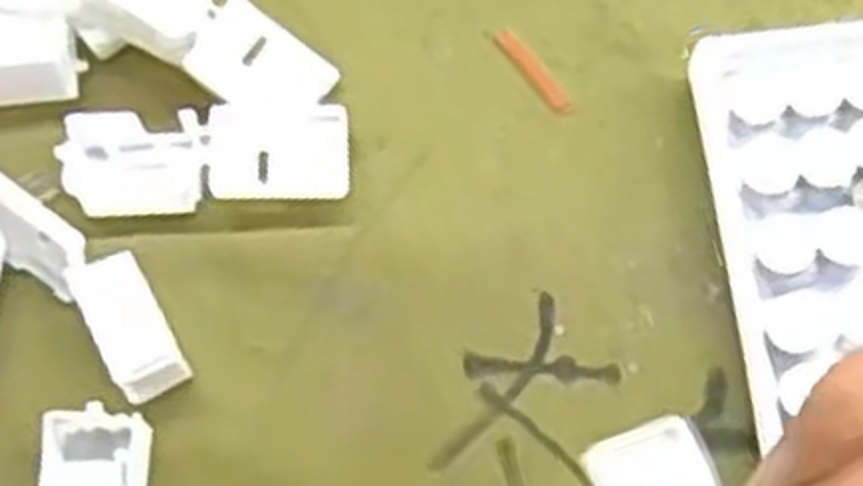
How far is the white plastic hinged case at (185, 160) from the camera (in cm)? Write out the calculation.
Endpoints: (60, 168), (351, 153)
Physical size ≈ 5.9 cm
Size in the image = sqrt((351 - 60)^2 + (168 - 153)^2) = 291 px
Focal length ≈ 1430 px
Depth = focal length * physical size / size in the image = 1430 * 5.9 / 291 = 29.0 cm
